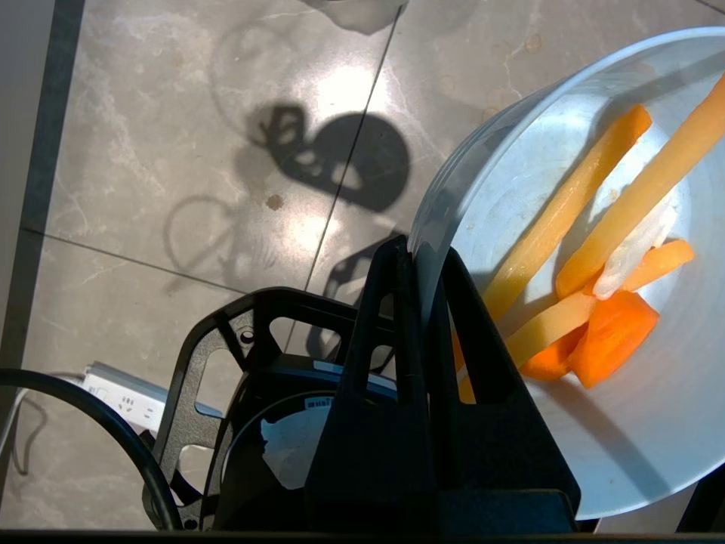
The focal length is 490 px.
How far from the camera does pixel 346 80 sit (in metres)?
0.655

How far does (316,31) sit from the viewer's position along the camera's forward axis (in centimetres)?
63.3

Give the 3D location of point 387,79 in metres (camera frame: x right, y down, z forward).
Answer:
(0.031, -0.257, 0.659)

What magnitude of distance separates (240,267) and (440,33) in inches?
16.66

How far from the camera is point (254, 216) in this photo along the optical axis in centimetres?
70.1

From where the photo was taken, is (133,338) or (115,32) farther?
(133,338)

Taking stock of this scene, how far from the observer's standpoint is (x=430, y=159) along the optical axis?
69.8 cm

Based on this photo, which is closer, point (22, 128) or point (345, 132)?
point (22, 128)

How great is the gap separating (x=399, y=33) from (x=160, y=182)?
375 mm

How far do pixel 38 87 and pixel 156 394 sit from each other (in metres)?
0.446

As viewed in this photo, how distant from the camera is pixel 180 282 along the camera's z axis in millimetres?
722

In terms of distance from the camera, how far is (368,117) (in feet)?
2.207

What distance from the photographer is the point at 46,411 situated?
2.506ft

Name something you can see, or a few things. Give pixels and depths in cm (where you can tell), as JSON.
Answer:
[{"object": "white power strip", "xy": [124, 393], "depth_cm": 73.9}, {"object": "scraps", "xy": [598, 249]}]

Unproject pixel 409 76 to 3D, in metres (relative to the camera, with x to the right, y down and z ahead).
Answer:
(0.062, -0.262, 0.662)

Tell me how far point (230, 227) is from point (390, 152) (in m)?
0.249

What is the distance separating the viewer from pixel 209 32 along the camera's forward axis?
0.620 metres

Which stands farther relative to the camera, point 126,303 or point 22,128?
point 126,303
